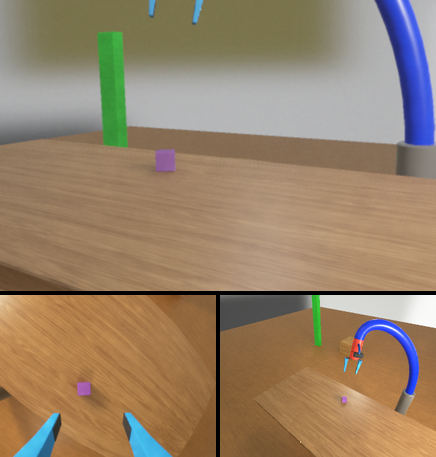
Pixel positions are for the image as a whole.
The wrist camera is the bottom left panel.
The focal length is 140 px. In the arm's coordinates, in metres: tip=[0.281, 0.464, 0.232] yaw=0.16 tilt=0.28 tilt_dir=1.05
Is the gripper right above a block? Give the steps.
Block: at (83, 388)
Spot straight below the gripper: (75, 390)
Gap right in the image ≈ 0.019 m
Gap up in the image ≈ 0.007 m
Image right, in the arm's axes = (cos(yaw), sin(yaw)) = (cos(0.16), sin(0.16)) = (0.987, 0.159)
Image up, in the arm's axes = (-sin(yaw), cos(yaw)) = (-0.159, 0.987)
Move = gap right × image right + gap up × image up = 0.019 × (0.987, 0.159) + 0.007 × (-0.159, 0.987) = (0.018, 0.010) m
Goal = tip + move = (0.281, 0.464) + (0.018, 0.010) = (0.299, 0.474) m
Length of the move = √(0.018² + 0.010²) = 0.021 m
Lined up (within 0.02 m)? 0.021 ≥ 0.02, so no
